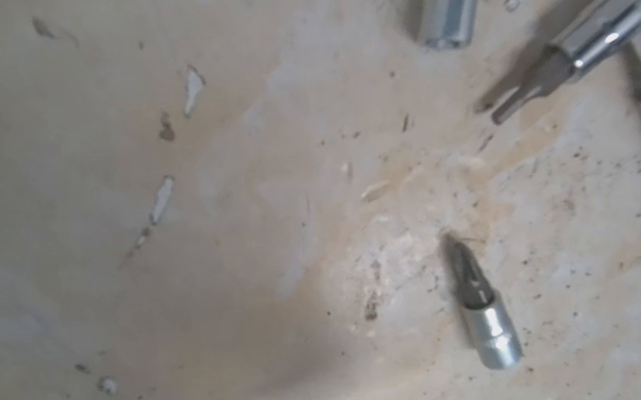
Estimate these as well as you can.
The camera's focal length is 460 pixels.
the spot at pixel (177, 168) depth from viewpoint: 92 mm
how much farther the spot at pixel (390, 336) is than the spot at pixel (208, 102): 24 mm
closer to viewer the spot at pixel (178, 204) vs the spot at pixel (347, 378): the spot at pixel (178, 204)
